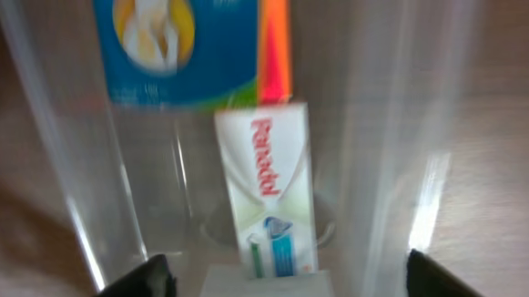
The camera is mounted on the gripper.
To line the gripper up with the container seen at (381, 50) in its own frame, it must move 5.9 centimeters up.
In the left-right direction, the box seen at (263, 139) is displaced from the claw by 0.8 centimeters to the left.
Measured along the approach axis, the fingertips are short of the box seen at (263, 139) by 8.9 centimeters.
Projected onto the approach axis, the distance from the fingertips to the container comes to 12.0 centimeters.
